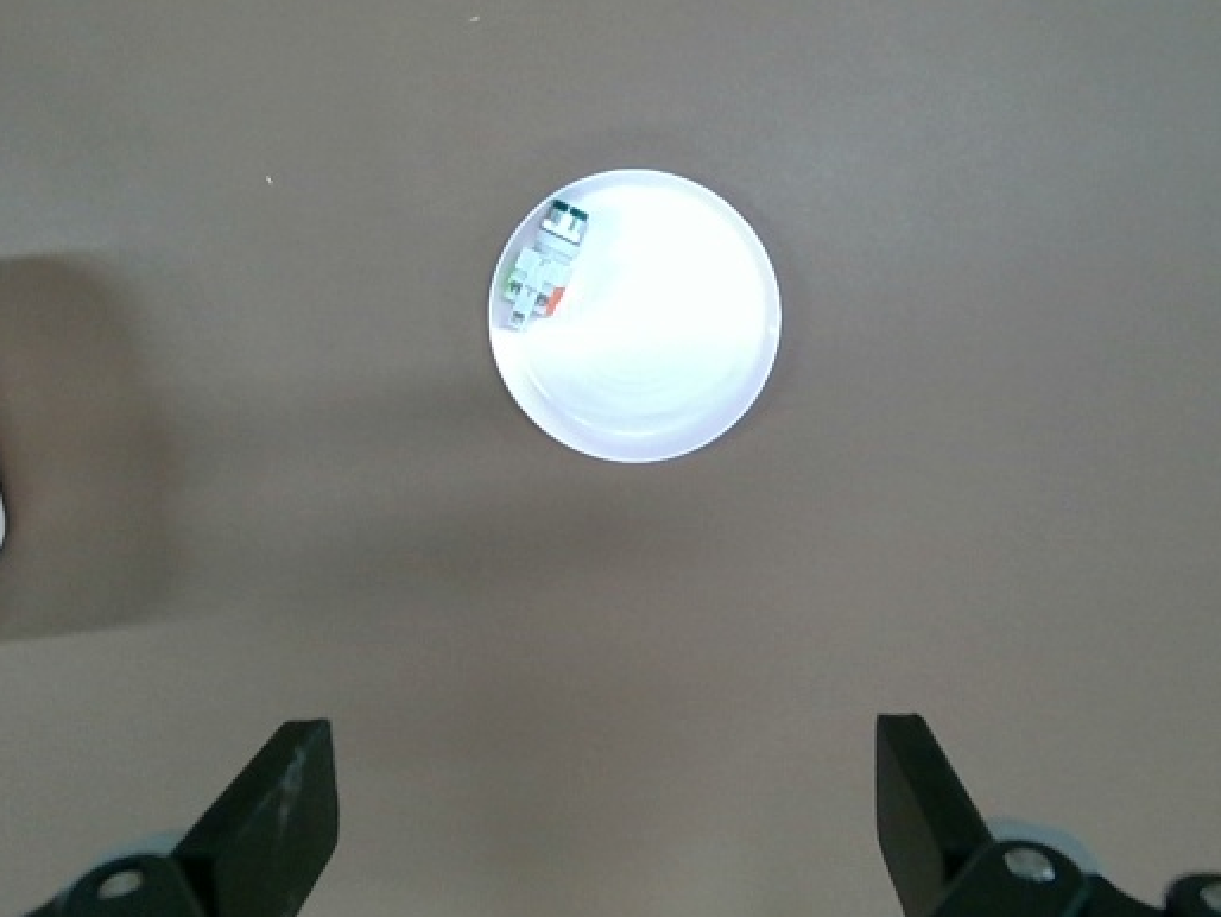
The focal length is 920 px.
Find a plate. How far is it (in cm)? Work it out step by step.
Location: (652, 359)
Edges: (635, 169), (635, 462)
Size in pixels = 462 − 169 = 293 px
Real size ≈ 18.5 cm
Depth = focal length × real size / size in pixels = 920 × 18.5 / 293 = 58.1 cm
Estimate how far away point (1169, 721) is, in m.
0.624
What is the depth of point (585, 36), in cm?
57.1
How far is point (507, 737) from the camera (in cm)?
63.8
